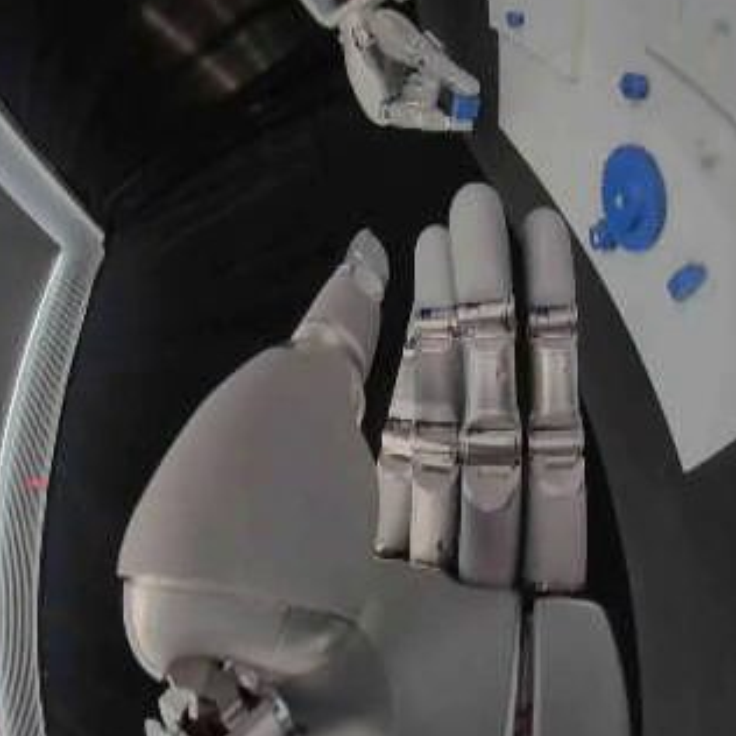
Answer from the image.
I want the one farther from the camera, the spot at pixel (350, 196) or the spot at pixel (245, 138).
spot at pixel (245, 138)
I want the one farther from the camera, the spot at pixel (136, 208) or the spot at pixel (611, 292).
spot at pixel (136, 208)
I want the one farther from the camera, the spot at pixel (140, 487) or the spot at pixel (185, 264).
spot at pixel (185, 264)
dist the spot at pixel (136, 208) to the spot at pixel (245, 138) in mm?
690
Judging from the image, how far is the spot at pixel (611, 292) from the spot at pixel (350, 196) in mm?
814
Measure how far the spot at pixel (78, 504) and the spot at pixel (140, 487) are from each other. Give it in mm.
370
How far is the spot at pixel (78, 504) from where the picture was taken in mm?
789
